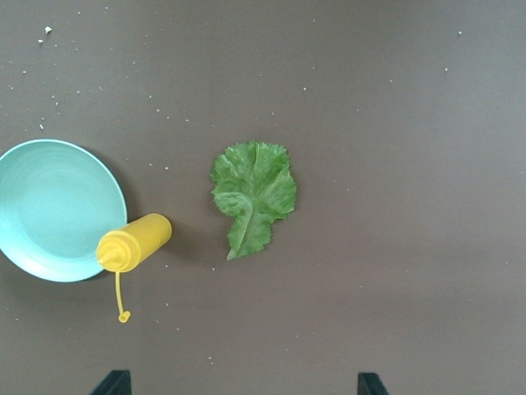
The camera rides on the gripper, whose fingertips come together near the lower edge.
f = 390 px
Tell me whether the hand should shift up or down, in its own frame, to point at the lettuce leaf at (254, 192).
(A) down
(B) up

B

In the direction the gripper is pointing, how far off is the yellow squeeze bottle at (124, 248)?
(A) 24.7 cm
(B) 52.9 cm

A

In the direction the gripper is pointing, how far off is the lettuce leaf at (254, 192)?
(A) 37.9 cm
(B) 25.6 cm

A

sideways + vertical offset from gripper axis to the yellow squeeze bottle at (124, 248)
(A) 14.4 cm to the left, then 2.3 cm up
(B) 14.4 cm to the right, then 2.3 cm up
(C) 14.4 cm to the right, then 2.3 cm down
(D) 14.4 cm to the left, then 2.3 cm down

A

